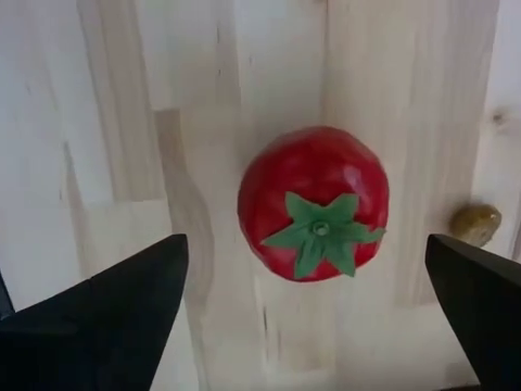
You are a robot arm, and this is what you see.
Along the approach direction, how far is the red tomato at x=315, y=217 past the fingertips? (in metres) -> 0.029 m
